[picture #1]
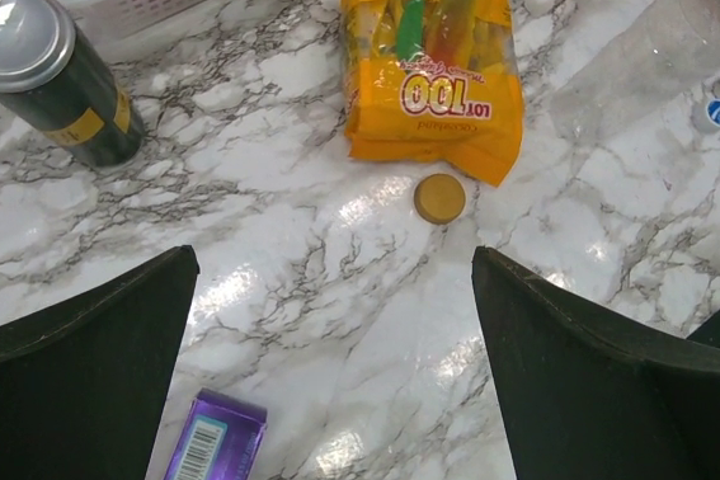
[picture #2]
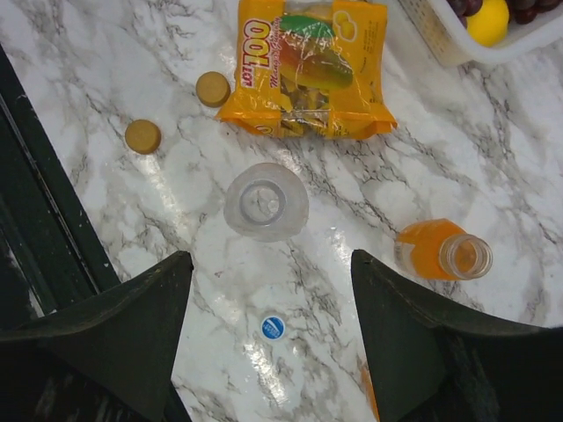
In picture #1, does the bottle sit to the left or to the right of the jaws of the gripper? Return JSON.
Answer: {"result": "right"}
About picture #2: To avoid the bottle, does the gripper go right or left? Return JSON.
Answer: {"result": "left"}
